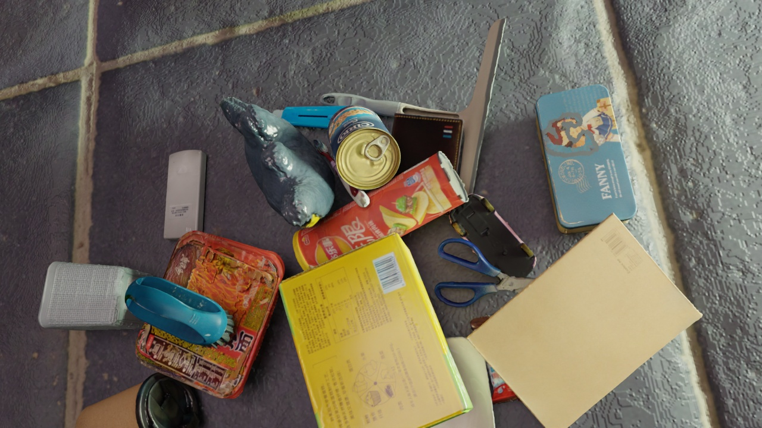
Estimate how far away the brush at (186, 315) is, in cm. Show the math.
Opposite edges: (127, 289), (231, 334)
Physical size across the view ≈ 13.4 cm
Apparent size = √((231 − 127)² + (334 − 289)²) = 113 px
Focal length ≈ 550 px
Distance from the camera = focal length × physical size ÷ apparent size = 550 × 13.4 ÷ 113 = 65.2 cm
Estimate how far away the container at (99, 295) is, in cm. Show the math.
Opposite edges: (38, 315), (142, 323)
Physical size across the view ≈ 14.5 cm
Apparent size = √((142 − 38)² + (323 − 315)²) = 104 px
Distance from the camera = focal length × physical size ÷ apparent size = 550 × 14.5 ÷ 104 = 76.7 cm
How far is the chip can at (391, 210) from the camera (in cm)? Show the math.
Opposite edges: (298, 263), (458, 174)
Physical size across the view ≈ 22.5 cm
Apparent size = √((458 − 298)² + (263 − 174)²) = 183 px
Distance from the camera = focal length × physical size ÷ apparent size = 550 × 22.5 ÷ 183 = 67.6 cm
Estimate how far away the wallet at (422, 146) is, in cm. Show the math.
Opposite edges: (391, 133), (462, 133)
Physical size across the view ≈ 9.0 cm
Apparent size = 462 − 391 = 71 px
Distance from the camera = focal length × physical size ÷ apparent size = 550 × 9.0 ÷ 71 = 69.7 cm
